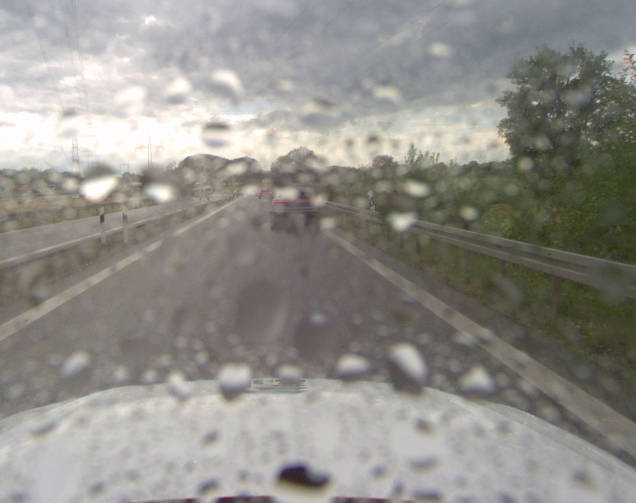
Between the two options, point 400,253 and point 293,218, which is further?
point 293,218

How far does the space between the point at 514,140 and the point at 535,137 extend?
3.41 metres

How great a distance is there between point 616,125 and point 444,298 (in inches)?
144

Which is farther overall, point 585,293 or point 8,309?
point 585,293

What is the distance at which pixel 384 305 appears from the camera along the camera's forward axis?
6878 mm

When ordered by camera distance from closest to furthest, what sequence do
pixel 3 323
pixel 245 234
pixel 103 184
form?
pixel 3 323 < pixel 103 184 < pixel 245 234

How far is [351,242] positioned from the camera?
46.7 feet

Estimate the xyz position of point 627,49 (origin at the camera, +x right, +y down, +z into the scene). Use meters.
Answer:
(4.35, -2.87, 7.61)

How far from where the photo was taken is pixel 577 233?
9.64 m

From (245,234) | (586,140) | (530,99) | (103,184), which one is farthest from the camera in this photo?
(530,99)

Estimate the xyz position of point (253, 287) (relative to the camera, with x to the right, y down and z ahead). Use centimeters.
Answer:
(-103, 51, 787)

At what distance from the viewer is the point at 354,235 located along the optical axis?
16.1 meters

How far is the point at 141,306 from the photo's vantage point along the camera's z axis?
6.46 m

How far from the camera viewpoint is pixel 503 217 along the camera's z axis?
1292 centimetres

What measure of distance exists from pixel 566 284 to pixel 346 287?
2925mm

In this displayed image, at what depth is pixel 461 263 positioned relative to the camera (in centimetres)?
960

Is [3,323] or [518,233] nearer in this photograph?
[3,323]

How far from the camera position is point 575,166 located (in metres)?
9.43

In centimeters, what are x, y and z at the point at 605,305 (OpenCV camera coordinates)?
(338, 59, 678)

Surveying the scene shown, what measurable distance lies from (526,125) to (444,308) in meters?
77.8

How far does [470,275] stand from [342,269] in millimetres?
2182

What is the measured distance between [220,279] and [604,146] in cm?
589

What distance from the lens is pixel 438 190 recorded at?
1769cm
